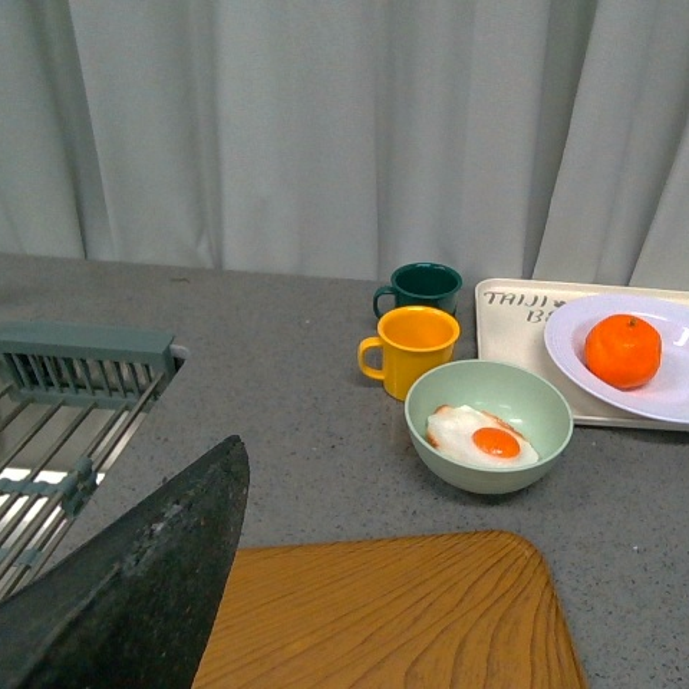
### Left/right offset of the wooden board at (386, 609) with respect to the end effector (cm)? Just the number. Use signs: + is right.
-3.7

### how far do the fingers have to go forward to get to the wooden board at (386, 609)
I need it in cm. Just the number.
15.2

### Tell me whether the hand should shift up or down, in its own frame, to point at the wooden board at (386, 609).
down

